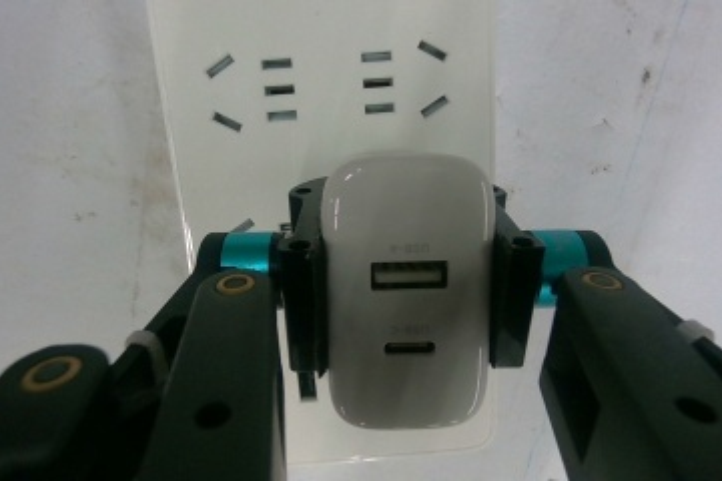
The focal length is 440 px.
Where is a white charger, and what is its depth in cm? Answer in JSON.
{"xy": [408, 205], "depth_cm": 8.4}
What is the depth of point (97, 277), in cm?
15.1
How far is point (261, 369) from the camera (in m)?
0.055
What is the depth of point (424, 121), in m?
0.114
